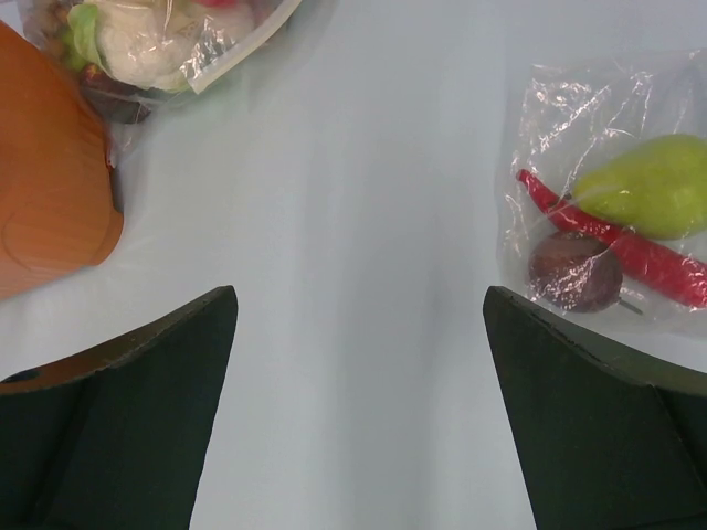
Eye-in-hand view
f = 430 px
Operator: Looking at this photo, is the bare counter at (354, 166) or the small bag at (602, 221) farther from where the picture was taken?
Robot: The bare counter
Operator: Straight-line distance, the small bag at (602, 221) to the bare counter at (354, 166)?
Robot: 221 mm
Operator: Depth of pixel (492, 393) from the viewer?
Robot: 344 mm
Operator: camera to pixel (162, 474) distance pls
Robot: 101 mm
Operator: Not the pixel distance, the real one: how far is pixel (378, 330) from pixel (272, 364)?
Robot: 107 mm
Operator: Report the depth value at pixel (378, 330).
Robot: 382 mm
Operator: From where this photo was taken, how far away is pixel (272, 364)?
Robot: 405 mm
